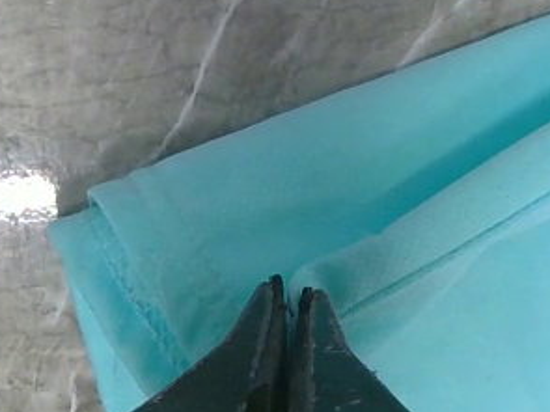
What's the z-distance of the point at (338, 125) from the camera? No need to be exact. 18 cm
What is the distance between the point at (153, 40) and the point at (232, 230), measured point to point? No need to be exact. 5 cm
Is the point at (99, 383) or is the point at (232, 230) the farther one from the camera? the point at (99, 383)
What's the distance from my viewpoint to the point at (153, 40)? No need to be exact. 17 cm
